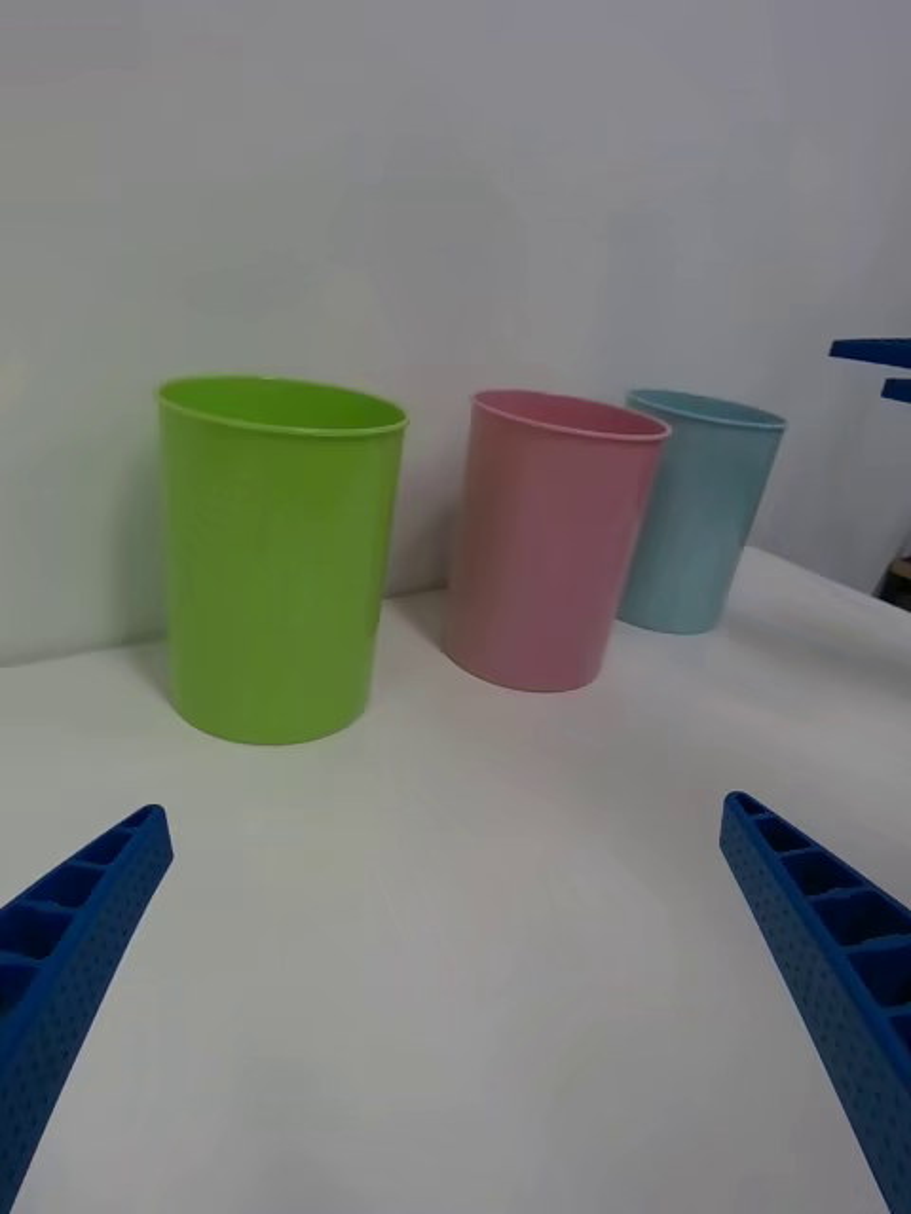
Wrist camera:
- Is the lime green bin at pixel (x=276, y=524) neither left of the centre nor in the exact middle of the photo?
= no
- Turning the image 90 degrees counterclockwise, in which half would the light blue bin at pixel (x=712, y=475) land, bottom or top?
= top
